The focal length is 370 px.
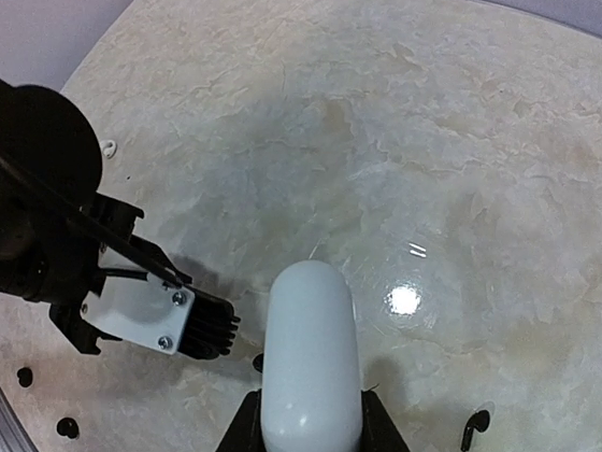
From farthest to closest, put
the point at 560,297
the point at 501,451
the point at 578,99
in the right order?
1. the point at 578,99
2. the point at 560,297
3. the point at 501,451

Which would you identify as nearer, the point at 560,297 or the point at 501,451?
the point at 501,451

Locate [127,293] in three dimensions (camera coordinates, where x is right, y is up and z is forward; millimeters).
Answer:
(-94, -37, 181)

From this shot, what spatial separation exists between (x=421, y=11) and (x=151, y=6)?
1.608 feet

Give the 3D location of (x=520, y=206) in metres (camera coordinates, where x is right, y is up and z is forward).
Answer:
(0.169, 0.015, 0.248)

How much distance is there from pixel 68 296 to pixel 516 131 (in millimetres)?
354

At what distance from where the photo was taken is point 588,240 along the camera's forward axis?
0.220 metres

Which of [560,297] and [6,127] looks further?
[560,297]

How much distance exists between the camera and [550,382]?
0.198m

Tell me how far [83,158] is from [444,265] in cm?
23.7

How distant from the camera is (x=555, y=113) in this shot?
0.261 metres

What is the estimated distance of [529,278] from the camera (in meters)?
0.228

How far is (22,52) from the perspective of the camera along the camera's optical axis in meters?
0.498

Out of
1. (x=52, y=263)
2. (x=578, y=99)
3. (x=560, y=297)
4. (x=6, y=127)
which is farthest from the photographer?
(x=578, y=99)

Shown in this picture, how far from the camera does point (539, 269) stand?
0.228 m

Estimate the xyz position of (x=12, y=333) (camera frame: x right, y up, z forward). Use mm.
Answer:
(-395, -148, 380)

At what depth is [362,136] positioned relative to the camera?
1.027 ft

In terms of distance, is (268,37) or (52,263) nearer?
(52,263)

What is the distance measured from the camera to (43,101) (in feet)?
0.397

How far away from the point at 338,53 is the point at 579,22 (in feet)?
0.947

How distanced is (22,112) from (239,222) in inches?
8.74

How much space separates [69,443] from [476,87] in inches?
21.72

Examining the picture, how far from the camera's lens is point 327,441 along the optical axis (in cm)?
6.7
